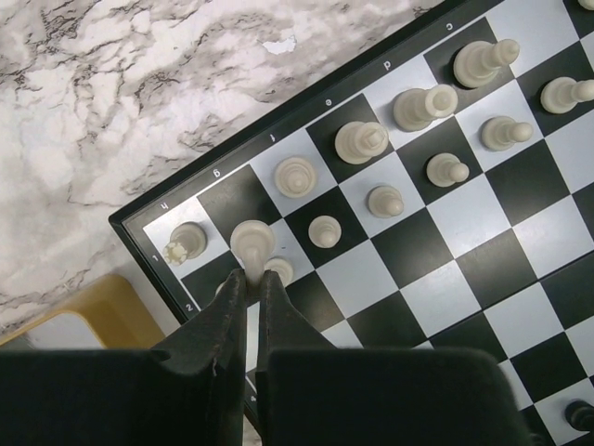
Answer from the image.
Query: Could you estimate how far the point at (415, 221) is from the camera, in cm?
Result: 20.4 cm, roughly.
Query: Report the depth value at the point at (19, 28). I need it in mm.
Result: 199 mm from the camera.
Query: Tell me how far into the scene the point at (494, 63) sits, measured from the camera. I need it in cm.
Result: Roughly 16.5 cm.
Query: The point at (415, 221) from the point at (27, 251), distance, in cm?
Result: It comes to 21.5 cm.
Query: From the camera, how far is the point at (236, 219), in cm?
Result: Close to 20.2 cm.
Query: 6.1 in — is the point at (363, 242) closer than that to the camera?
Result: No
